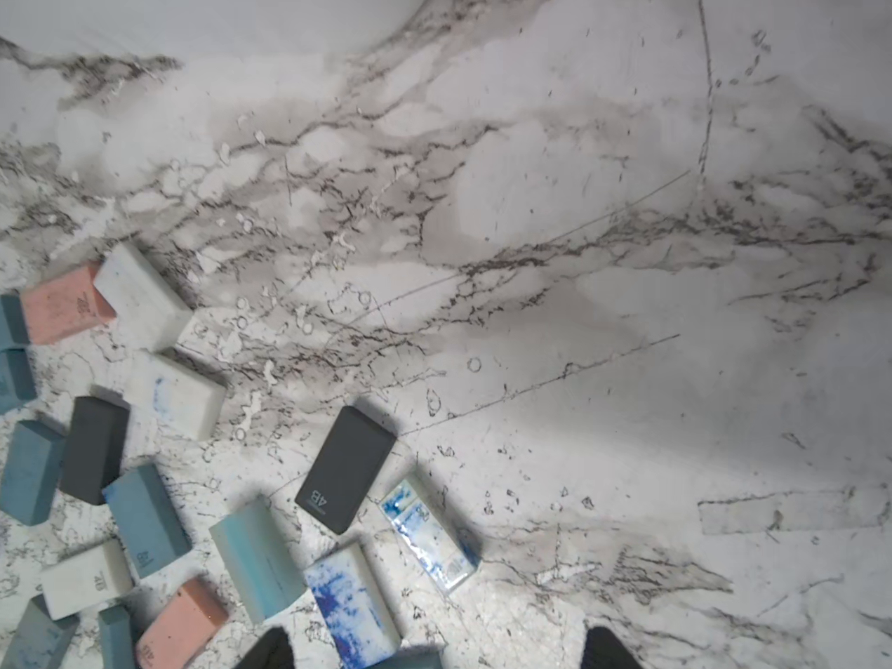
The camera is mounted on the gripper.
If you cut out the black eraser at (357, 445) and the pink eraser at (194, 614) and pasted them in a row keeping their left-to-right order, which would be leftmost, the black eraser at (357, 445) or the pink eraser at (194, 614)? the pink eraser
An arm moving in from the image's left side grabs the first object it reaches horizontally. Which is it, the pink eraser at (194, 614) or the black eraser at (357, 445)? the pink eraser
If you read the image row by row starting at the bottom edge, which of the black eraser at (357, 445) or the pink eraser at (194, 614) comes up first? the pink eraser
